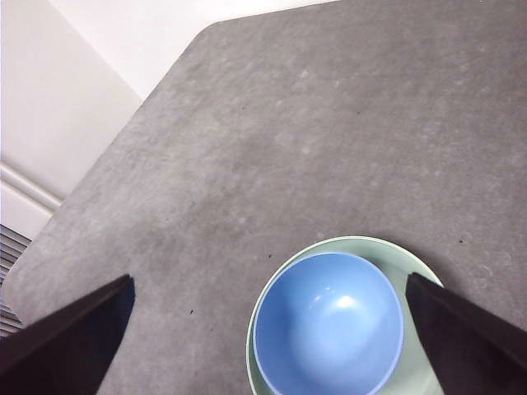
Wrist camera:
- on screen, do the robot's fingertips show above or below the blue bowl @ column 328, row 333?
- above
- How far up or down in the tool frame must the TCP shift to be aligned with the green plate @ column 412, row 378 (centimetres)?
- 18.9 cm down
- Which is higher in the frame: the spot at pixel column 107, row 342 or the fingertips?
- the fingertips
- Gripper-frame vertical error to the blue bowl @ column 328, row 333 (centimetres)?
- 19.0 cm down
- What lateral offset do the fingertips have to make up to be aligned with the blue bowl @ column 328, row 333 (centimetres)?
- 5.7 cm right
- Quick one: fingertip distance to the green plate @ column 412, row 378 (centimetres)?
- 26.3 cm
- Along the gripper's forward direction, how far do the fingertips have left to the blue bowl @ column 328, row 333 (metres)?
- 0.193 m
